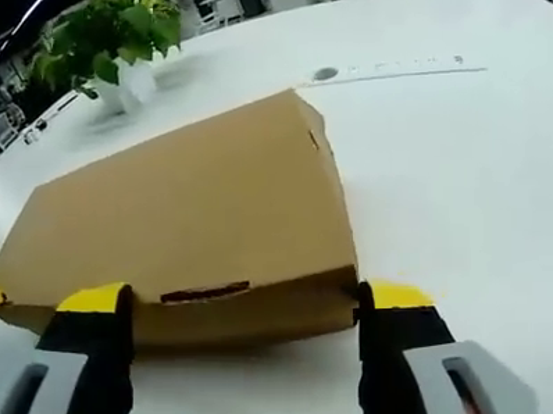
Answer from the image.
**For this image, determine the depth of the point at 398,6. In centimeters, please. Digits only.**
56

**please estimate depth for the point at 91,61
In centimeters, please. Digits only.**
44

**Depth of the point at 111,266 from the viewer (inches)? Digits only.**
5

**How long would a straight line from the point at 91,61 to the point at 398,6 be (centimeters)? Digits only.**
73

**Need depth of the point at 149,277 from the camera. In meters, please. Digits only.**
0.12

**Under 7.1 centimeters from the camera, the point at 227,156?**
no

